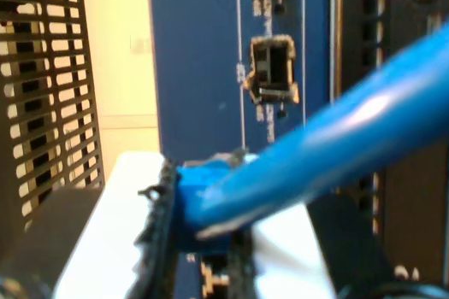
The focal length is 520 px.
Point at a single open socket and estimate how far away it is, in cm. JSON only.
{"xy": [272, 69], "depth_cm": 12.5}
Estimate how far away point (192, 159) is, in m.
0.133
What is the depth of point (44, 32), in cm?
41.6
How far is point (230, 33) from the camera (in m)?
0.125
